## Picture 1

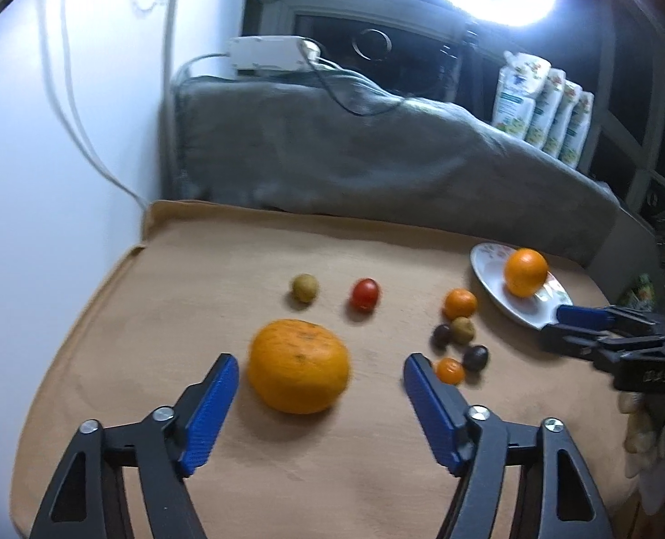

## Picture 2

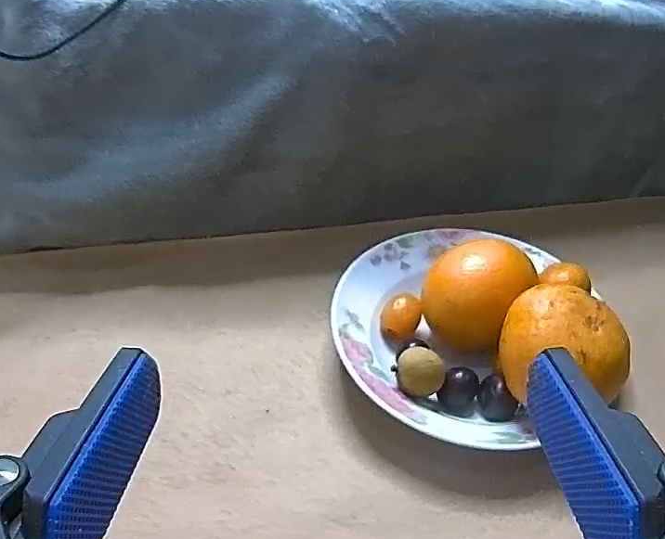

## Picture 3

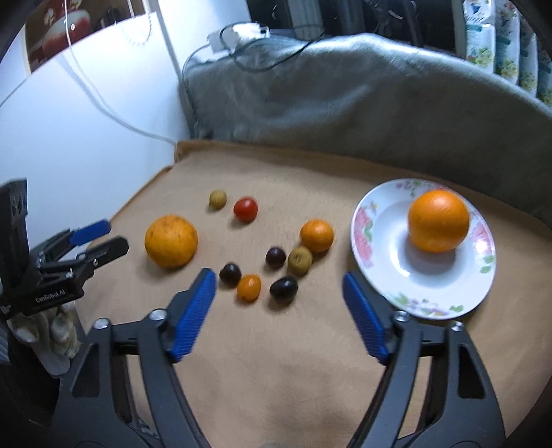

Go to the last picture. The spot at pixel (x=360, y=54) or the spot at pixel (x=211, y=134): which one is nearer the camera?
the spot at pixel (x=360, y=54)
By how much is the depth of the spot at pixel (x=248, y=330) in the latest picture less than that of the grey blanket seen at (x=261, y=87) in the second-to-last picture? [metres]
0.145 meters
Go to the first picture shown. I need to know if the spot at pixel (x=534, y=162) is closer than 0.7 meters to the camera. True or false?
true
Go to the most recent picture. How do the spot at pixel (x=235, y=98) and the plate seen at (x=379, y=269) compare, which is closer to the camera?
the plate seen at (x=379, y=269)
